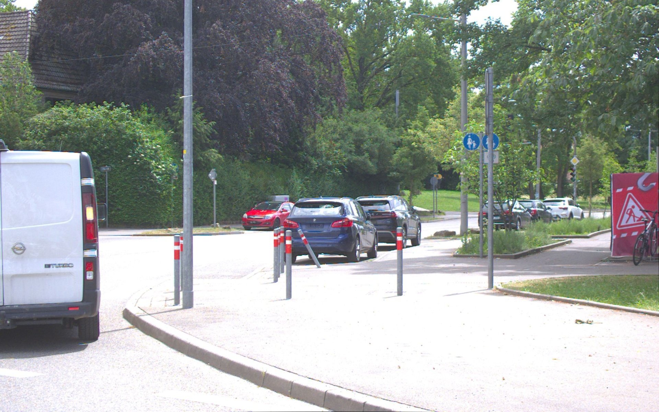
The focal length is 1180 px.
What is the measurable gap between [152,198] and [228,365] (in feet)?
149

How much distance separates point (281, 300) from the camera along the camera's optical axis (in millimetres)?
16084

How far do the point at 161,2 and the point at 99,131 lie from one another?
10.9 m

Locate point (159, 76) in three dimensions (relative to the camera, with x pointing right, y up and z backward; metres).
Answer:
(-9.05, 6.72, -63.43)

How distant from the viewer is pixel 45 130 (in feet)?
176

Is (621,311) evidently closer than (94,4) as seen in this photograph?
Yes

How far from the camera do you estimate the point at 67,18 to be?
64.7m

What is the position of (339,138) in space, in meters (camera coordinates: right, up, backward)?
(0.78, 4.04, -76.11)

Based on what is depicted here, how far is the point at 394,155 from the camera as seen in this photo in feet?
252

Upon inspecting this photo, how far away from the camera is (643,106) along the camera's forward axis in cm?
1689

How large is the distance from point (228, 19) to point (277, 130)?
24.9ft

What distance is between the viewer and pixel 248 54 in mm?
60846

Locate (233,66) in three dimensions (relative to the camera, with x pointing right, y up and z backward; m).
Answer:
(-5.27, 7.55, -65.78)

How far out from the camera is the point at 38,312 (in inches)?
433

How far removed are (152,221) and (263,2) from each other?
15.5 m

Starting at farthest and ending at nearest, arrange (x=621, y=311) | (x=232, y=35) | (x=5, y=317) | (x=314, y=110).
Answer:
(x=314, y=110), (x=232, y=35), (x=621, y=311), (x=5, y=317)

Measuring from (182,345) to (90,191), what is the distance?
1.72 meters

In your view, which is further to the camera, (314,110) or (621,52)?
(314,110)

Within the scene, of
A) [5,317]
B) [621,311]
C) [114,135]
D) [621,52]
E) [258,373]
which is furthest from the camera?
[114,135]

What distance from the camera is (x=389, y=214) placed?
35.0m

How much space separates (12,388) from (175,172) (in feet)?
152

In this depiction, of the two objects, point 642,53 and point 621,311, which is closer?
point 621,311

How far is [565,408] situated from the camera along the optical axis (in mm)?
7457
